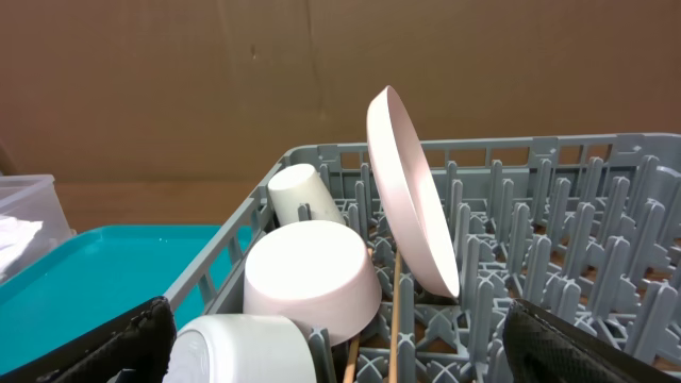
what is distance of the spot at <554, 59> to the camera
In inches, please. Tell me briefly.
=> I'd say 19.6 inches.
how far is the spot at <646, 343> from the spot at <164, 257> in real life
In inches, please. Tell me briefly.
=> Close to 19.5 inches.
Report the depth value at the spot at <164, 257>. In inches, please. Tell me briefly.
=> That's 17.8 inches.
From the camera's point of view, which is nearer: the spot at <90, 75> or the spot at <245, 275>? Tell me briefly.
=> The spot at <245, 275> is nearer.
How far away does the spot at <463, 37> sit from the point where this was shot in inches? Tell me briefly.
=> It's about 19.9 inches away.
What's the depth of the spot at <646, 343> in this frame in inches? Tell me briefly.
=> Its depth is about 9.5 inches.
